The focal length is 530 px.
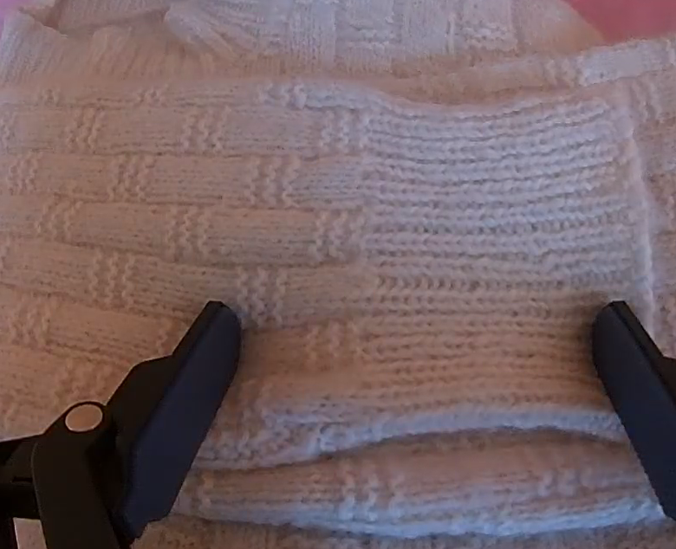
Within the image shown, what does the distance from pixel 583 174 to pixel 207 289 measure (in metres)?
0.089

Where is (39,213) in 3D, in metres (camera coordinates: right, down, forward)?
(-0.086, -0.014, 0.137)

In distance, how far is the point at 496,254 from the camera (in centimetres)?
11.0

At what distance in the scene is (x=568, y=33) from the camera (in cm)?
14.4

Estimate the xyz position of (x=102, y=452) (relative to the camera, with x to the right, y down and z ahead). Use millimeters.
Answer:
(-35, 27, 71)

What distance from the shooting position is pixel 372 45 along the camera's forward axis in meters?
0.159

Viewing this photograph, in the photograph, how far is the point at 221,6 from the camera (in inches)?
7.13

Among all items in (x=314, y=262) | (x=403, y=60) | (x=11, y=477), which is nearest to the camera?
(x=11, y=477)

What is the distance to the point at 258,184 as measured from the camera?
0.410ft

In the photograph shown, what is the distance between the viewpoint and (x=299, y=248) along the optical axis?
0.117 metres

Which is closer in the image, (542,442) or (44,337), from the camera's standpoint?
(542,442)

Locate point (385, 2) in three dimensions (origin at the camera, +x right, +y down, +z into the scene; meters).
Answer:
(0.014, -0.088, 0.159)

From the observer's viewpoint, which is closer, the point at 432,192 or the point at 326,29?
the point at 432,192

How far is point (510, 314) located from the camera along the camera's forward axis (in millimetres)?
105

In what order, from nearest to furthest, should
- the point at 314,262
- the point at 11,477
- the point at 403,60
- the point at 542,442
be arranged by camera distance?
the point at 11,477, the point at 542,442, the point at 314,262, the point at 403,60

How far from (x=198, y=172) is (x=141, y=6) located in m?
0.127

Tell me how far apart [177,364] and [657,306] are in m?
0.099

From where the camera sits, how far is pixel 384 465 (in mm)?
99

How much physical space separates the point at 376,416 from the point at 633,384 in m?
0.048

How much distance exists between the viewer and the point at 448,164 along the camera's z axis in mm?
119

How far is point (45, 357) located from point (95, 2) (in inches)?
6.83

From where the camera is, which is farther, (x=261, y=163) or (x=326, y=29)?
(x=326, y=29)

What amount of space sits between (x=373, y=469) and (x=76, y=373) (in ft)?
0.233
